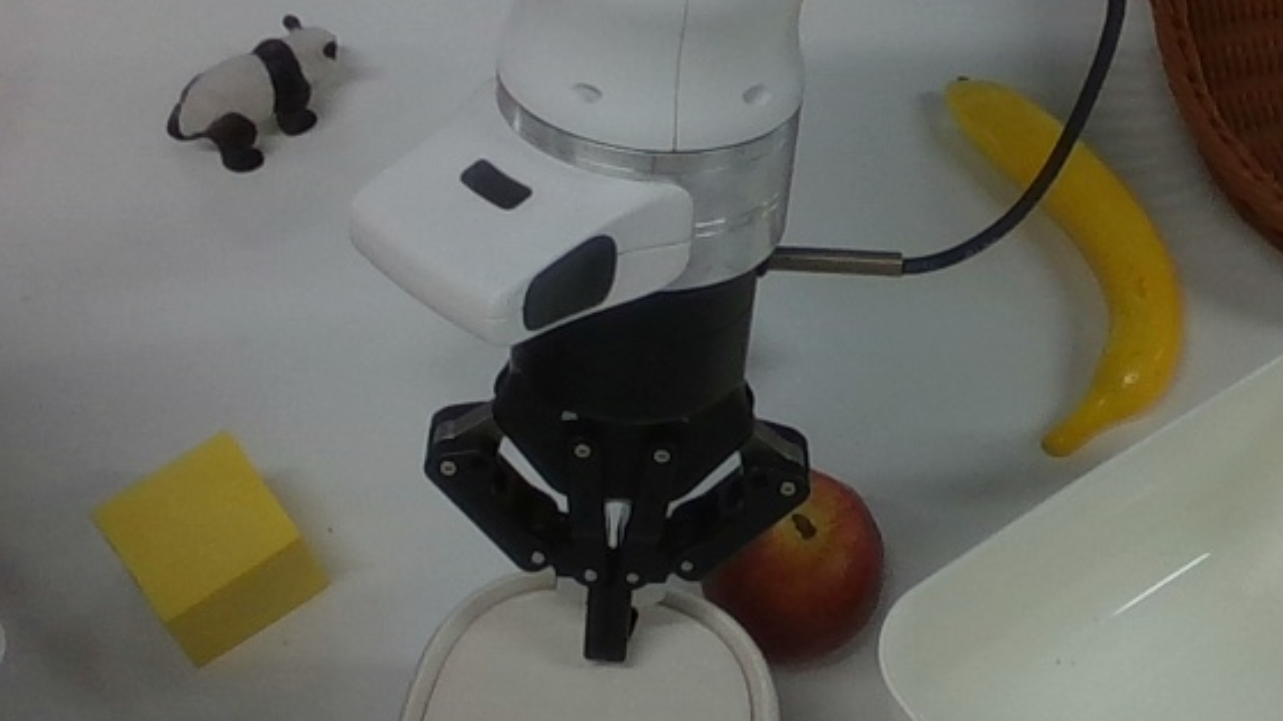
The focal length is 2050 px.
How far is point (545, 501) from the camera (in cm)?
69.6
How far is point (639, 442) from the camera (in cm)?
65.5
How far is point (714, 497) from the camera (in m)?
0.695
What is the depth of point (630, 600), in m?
0.705
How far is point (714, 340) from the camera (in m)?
0.611
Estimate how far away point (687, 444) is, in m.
0.657
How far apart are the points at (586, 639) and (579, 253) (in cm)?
20.9
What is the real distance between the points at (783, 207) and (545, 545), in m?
0.157
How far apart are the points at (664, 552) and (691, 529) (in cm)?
1.3
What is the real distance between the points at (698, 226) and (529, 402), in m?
0.106
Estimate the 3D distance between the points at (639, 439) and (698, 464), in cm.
2.2
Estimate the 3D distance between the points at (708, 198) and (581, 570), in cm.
17.4
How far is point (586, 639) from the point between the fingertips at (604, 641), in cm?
1.2
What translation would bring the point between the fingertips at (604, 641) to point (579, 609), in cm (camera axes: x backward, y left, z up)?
2.0, 0.7, 1.3
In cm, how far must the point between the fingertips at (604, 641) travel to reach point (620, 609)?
2.9
